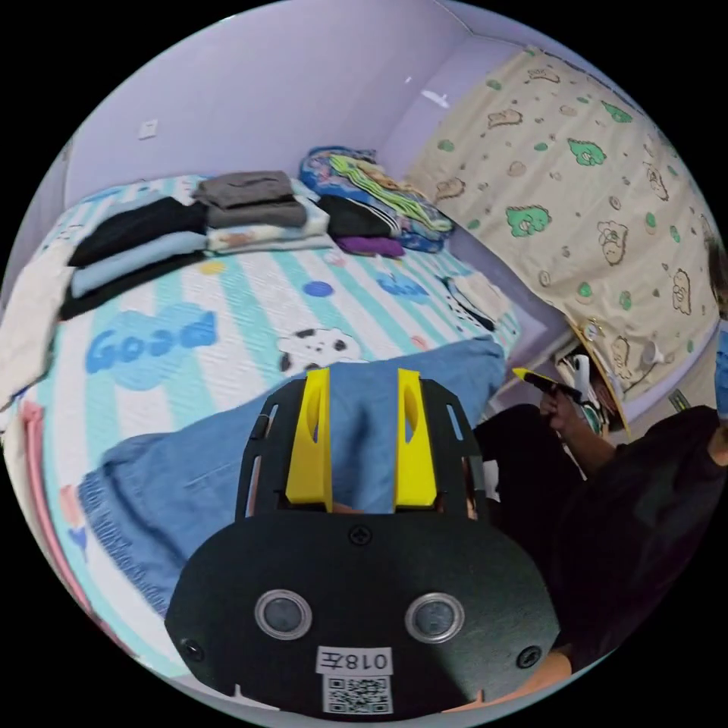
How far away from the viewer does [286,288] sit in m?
0.469

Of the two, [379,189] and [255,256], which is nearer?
[255,256]

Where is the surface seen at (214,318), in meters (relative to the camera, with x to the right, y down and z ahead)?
(-0.284, -0.098, 0.333)

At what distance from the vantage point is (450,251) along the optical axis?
132.2cm

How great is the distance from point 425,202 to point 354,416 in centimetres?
147.2

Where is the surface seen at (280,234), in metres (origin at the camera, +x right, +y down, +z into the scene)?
(-0.242, -0.383, 0.501)

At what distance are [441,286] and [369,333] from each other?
2.211ft

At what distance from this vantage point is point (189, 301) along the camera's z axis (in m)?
0.323

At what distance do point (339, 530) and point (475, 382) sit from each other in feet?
1.995

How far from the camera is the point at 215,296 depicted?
0.359 metres

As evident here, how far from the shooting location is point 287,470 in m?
0.070

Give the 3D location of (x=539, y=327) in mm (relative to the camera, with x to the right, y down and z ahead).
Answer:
(1121, -280, 1104)

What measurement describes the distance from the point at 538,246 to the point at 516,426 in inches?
42.50

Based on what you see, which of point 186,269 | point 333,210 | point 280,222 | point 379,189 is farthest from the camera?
point 379,189

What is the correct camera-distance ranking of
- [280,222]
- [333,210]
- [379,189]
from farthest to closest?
[379,189] → [333,210] → [280,222]

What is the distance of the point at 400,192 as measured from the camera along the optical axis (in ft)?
3.241

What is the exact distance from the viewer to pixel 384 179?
3.328ft

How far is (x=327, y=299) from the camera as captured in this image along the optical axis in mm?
513

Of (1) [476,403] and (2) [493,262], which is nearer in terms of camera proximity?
(1) [476,403]

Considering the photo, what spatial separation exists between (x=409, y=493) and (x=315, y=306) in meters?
0.475

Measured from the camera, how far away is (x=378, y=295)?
633mm

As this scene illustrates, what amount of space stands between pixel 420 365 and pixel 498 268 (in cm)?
116.1
